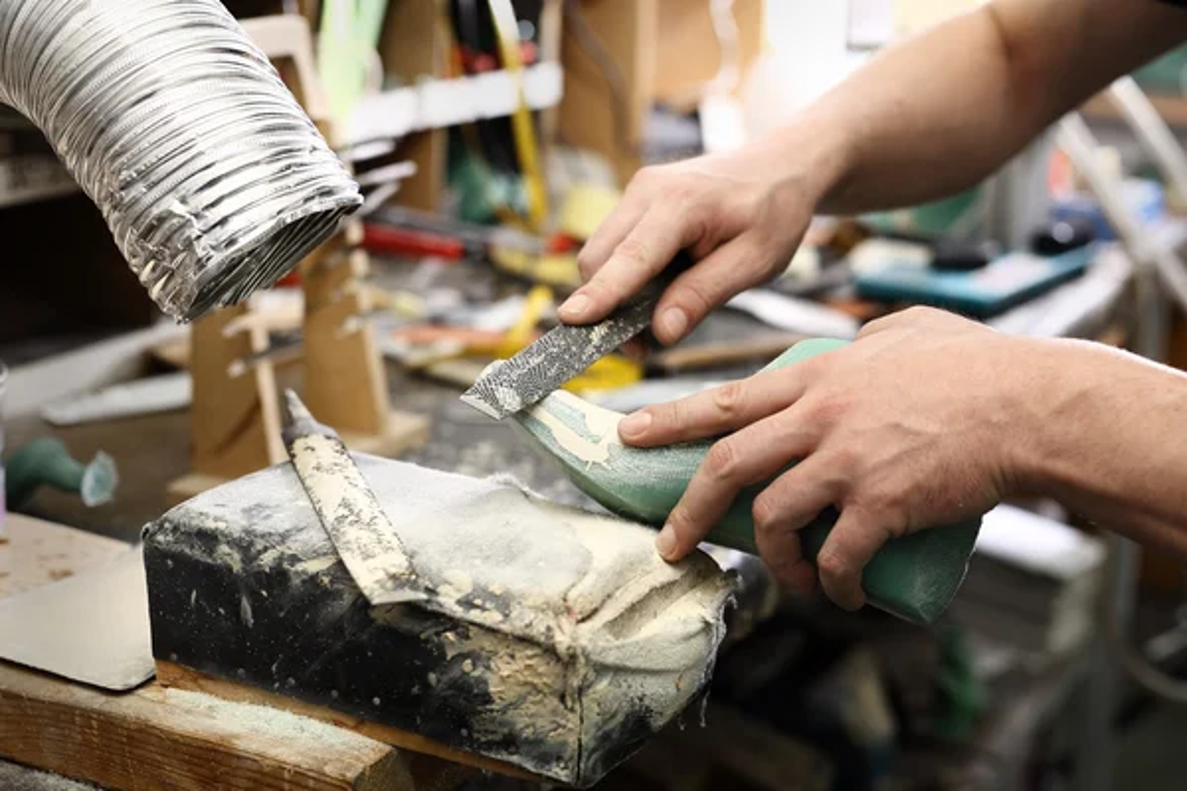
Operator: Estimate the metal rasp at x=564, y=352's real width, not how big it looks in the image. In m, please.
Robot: 0.027 m
